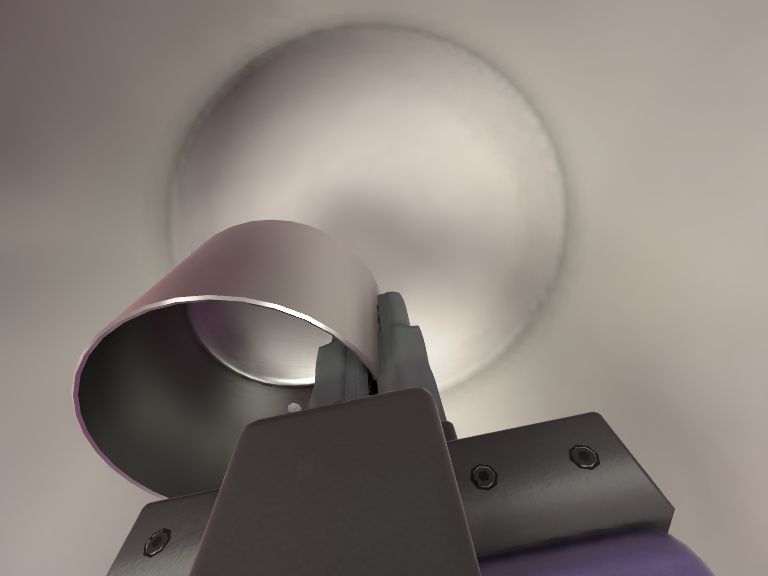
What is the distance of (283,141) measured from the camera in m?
0.238

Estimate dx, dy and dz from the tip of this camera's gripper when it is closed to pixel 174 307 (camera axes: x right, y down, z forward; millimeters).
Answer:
(-92, -7, 2)

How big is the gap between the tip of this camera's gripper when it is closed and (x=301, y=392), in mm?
70

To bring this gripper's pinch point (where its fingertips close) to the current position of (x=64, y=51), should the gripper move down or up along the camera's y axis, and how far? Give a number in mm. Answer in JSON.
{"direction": "up", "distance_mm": 87}

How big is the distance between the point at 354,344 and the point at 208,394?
109 mm

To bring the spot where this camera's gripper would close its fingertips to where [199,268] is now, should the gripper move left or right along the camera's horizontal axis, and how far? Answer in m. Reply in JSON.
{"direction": "left", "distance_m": 0.053}

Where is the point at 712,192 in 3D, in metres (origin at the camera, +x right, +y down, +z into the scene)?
(0.135, -0.039, 0.144)

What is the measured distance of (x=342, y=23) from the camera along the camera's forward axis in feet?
0.646

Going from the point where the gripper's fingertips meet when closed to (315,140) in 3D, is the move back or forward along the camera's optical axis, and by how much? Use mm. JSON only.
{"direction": "forward", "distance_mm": 81}

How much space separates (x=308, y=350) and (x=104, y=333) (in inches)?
4.08

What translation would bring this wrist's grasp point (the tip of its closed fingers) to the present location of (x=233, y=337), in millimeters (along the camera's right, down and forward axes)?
(-75, 10, 26)

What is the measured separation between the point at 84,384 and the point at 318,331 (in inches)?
3.80

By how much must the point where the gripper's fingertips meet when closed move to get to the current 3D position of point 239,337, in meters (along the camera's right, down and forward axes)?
(-0.072, 0.010, 0.026)

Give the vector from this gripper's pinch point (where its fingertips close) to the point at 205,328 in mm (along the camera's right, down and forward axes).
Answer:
(-88, 5, 22)

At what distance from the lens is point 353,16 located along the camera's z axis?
187 mm

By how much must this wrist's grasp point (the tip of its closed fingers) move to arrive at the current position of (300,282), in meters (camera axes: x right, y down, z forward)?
(-0.022, -0.017, -0.049)

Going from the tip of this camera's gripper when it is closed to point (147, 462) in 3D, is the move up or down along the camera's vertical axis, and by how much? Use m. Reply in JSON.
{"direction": "down", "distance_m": 0.050}

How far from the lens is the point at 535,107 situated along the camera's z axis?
0.737 ft

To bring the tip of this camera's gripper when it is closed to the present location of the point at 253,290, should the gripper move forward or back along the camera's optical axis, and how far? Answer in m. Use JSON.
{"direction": "back", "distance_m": 0.062}

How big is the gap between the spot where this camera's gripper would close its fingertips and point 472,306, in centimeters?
17.2
